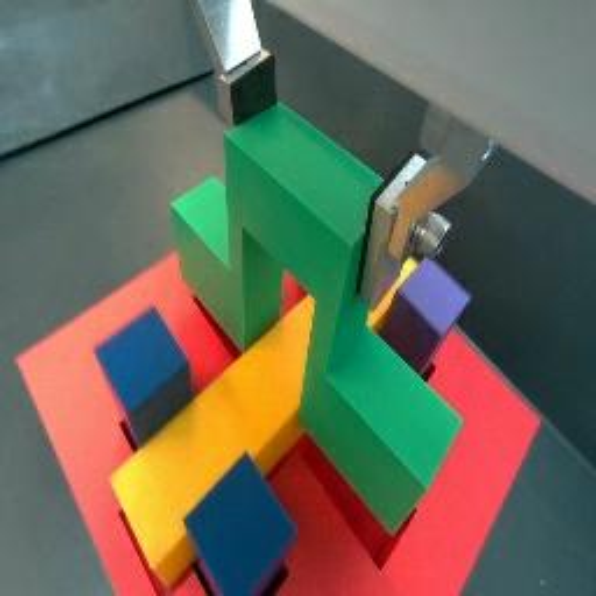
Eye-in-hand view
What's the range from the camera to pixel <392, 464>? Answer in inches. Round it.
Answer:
5 in
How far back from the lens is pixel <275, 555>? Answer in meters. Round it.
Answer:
0.13 m
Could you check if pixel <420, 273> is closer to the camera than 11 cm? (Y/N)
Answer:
N
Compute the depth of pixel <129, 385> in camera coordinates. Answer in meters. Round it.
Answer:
0.15 m
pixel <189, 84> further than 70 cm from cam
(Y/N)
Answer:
N
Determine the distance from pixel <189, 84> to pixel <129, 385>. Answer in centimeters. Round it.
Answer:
38 cm
